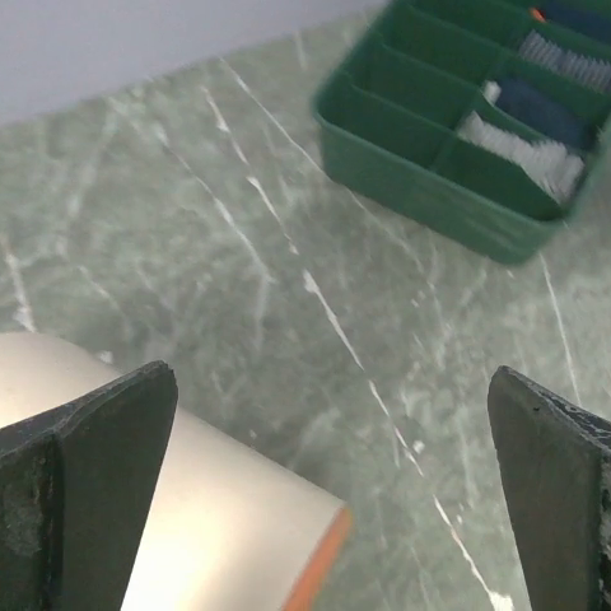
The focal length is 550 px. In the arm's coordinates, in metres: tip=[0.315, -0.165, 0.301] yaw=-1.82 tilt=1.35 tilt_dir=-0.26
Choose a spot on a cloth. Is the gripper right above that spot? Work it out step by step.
Cloth: pixel (553, 168)
Spot straight below the gripper: (316, 505)
Offset right in the image ≈ 0.196 m
Offset up in the image ≈ 0.274 m
Image right, in the arm's axes = (cos(yaw), sin(yaw)) = (cos(-1.82), sin(-1.82)) = (-0.247, -0.969)
Image up, in the arm's axes = (-sin(yaw), cos(yaw)) = (0.969, -0.247)
Move = offset right · image right + offset up · image up = 0.196 · (-0.247, -0.969) + 0.274 · (0.969, -0.247) = (0.217, -0.258) m
New position = tip + move = (0.315, -0.165) + (0.217, -0.258) = (0.532, -0.423) m
Length of the move = √(0.217² + (-0.258)²) = 0.337 m
Lined up (within 0.02 m)? 0.337 ≥ 0.02, so no
